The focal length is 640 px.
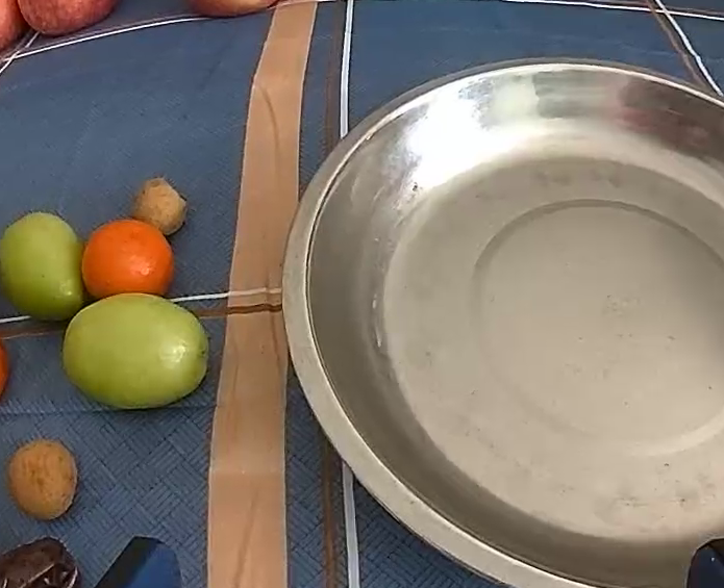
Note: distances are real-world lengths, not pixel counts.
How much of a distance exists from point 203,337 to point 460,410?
0.290 ft

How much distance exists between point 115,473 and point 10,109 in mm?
256

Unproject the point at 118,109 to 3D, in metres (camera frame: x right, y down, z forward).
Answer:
(-0.131, -0.100, 0.316)

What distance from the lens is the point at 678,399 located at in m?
0.199

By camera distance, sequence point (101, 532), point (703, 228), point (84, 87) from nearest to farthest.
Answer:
point (101, 532) → point (703, 228) → point (84, 87)

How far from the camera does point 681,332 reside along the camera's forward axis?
215 millimetres

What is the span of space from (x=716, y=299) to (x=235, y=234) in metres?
0.194

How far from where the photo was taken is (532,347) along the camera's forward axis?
0.216 meters

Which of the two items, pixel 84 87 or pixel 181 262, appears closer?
pixel 181 262

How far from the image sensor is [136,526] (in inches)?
7.48

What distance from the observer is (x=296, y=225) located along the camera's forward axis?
216 millimetres

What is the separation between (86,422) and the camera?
0.701 ft

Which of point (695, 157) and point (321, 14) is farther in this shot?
point (321, 14)

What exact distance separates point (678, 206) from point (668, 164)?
23 millimetres

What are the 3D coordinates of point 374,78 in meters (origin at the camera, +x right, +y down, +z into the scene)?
(0.004, -0.107, 0.303)

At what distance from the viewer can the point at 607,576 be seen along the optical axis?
5.88 inches

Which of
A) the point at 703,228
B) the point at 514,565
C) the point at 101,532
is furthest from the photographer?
the point at 703,228

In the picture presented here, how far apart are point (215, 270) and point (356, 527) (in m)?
0.117

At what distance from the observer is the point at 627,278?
0.231 meters

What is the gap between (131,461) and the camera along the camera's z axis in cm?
20.4

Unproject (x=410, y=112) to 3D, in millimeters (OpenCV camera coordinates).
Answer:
(19, -73, 250)

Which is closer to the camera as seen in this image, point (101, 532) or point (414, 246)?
point (101, 532)

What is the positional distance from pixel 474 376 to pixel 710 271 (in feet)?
0.363
